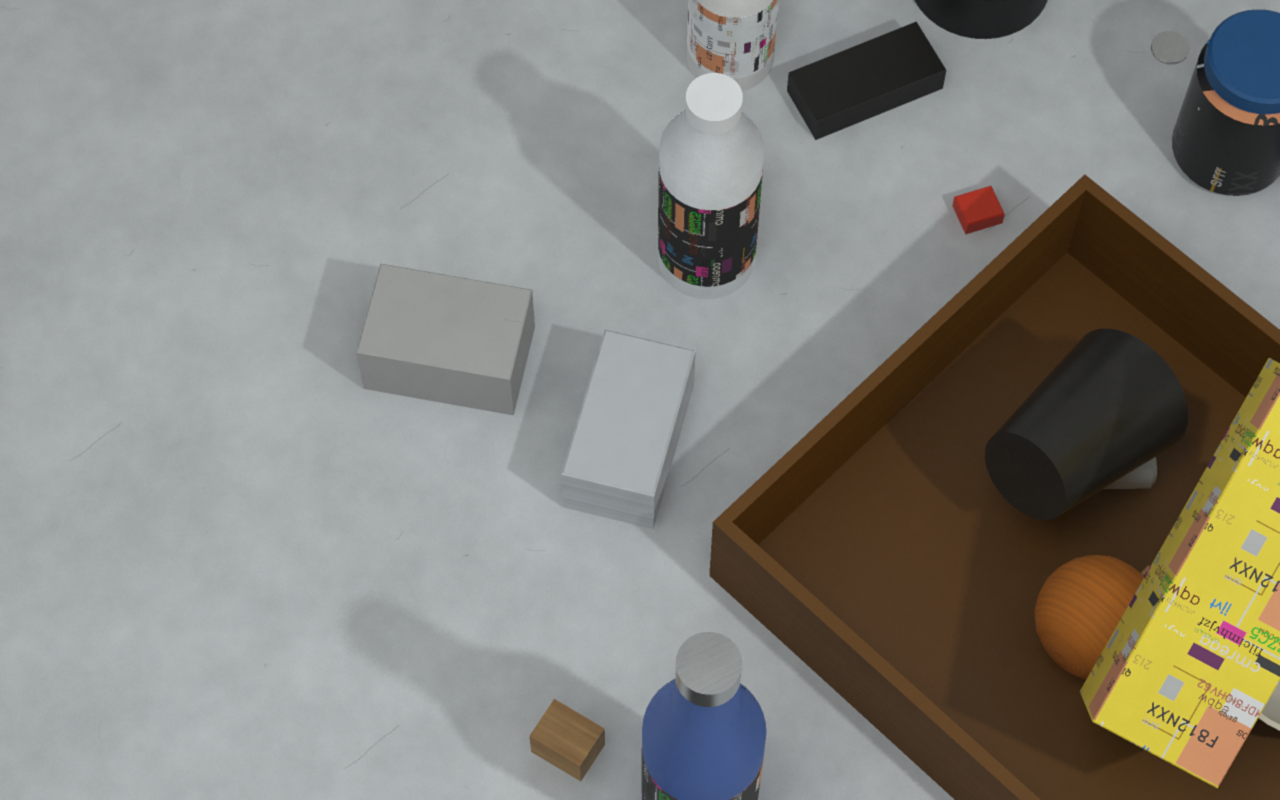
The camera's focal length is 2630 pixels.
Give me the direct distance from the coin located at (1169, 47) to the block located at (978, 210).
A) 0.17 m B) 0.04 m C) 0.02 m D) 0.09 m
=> A
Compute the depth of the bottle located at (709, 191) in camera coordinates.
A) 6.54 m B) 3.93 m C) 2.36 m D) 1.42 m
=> D
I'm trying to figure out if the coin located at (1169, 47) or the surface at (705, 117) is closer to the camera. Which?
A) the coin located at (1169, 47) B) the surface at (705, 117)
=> B
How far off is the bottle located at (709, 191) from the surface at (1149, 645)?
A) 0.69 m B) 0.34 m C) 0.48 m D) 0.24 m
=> B
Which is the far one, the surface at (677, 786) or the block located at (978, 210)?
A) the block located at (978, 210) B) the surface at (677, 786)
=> A
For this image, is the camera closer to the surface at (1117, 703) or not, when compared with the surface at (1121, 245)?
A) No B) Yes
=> B
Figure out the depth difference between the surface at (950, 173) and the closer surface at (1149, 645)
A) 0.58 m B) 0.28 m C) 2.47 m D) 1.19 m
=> B
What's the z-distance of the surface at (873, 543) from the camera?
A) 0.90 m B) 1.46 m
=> B
